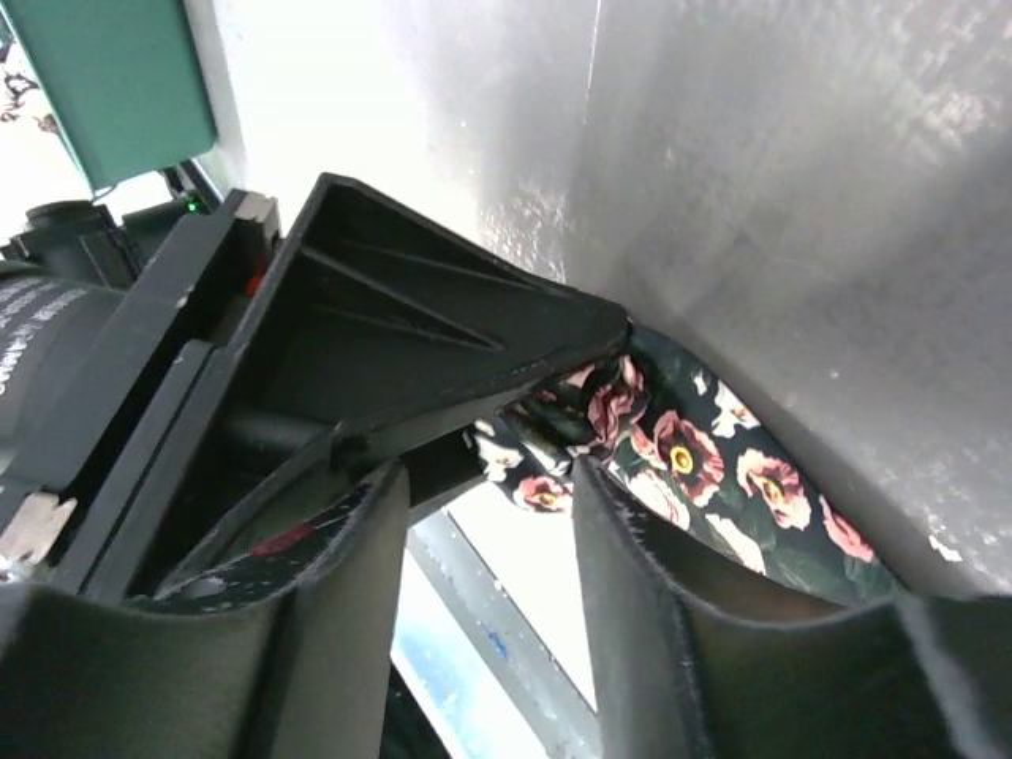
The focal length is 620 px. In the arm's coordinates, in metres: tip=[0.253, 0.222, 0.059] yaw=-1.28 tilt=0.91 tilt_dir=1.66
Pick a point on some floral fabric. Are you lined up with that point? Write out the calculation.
Floral fabric: at (649, 411)
Going straight down, the gripper lands at: (519, 451)
Gap right in the image ≈ 0.015 m
Gap up in the image ≈ 0.007 m
Image right, in the arm's axes = (cos(yaw), sin(yaw)) = (cos(-1.28), sin(-1.28)) = (0.287, -0.958)
Image up, in the arm's axes = (-sin(yaw), cos(yaw)) = (0.958, 0.287)
Move = gap right · image right + gap up · image up = 0.015 · (0.287, -0.958) + 0.007 · (0.958, 0.287) = (0.011, -0.012) m
New position = tip + move = (0.253, 0.222) + (0.011, -0.012) = (0.264, 0.210) m
Length of the move = √(0.011² + (-0.012)²) = 0.016 m
Lined up (within 0.02 m)? 0.016 < 0.02, so yes
